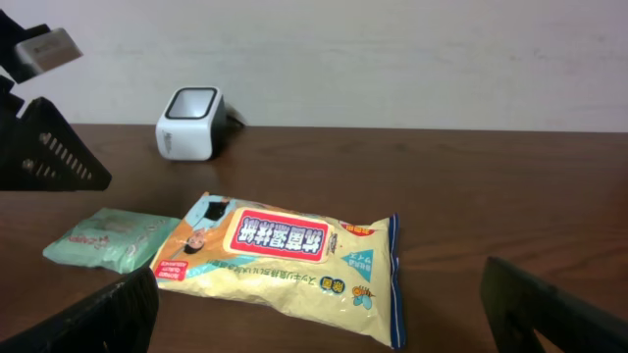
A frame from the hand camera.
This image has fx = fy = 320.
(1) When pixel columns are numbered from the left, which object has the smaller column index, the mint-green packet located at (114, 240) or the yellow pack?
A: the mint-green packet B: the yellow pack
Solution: A
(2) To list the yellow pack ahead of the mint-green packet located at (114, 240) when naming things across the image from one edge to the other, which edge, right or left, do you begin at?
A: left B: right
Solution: B
